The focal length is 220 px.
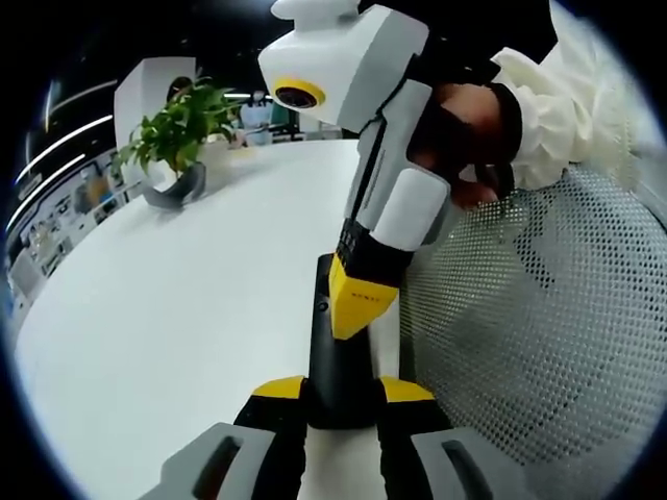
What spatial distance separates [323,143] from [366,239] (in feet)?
3.885

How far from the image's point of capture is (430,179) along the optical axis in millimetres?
62

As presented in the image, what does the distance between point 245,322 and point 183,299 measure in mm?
84

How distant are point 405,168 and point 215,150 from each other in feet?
1.874

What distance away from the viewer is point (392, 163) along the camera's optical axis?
0.062 meters

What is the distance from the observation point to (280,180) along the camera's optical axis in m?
0.466

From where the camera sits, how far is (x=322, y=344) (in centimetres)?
12.5

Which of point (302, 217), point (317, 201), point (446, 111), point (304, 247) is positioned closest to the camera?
point (446, 111)

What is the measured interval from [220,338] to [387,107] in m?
0.182

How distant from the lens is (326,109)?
0.282 ft

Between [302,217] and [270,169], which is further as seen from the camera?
[270,169]

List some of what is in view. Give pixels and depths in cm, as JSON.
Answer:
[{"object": "plant", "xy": [177, 130], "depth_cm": 32.7}]

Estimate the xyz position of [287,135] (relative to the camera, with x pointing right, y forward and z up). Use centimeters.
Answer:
(-46.5, 152.1, 106.9)

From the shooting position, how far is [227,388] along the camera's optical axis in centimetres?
11.6

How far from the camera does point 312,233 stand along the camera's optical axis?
268 millimetres

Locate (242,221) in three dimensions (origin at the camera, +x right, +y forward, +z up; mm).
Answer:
(-154, 303, 70)

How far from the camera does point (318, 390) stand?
101 mm

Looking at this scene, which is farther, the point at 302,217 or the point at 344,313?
the point at 302,217
